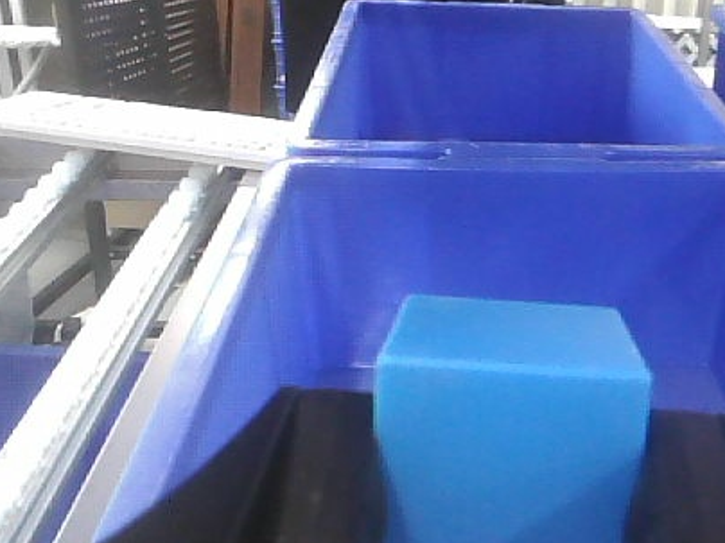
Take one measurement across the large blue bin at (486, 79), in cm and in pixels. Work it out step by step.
Real span ≈ 33.2 cm
Opposite edges: (315, 78), (699, 81)
Span in the image = √((699 - 315)² + (81 - 78)²) = 384 px
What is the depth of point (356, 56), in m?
0.929
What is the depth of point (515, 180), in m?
0.614
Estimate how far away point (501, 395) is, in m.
0.113
